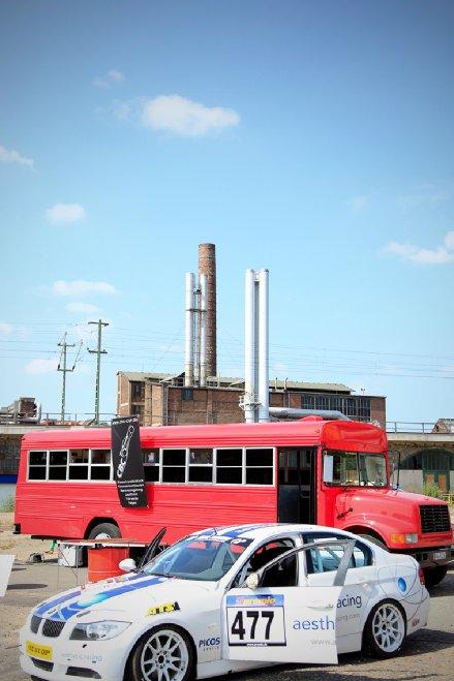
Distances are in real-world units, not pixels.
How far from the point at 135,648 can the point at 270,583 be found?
1.63m

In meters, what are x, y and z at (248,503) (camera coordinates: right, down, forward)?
(0.43, 3.23, 15.34)

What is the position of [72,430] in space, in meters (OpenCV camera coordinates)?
(-3.75, 2.19, 18.94)

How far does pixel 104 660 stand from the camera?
22.3ft

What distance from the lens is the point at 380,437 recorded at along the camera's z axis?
15.8m

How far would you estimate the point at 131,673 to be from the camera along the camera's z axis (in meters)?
6.89

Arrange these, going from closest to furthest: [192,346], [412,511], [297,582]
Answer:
1. [297,582]
2. [412,511]
3. [192,346]

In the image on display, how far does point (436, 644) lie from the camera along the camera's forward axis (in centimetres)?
936

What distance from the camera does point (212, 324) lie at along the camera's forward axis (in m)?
70.5

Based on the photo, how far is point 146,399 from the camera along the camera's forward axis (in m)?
77.9

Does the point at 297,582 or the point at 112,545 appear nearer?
the point at 297,582

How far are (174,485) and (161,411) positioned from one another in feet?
189

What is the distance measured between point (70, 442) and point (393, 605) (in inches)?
447

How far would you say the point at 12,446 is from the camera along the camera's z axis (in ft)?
208

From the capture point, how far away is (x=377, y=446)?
617 inches

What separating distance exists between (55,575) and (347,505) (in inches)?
250

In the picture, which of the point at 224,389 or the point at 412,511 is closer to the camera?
the point at 412,511

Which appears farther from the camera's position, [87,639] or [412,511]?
[412,511]

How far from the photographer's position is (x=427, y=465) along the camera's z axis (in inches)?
2705

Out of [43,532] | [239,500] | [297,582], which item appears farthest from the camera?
[43,532]

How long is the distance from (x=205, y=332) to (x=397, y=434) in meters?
19.2

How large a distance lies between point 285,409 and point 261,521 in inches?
1597

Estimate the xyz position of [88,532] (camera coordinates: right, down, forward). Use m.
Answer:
(-3.21, 4.46, 17.98)
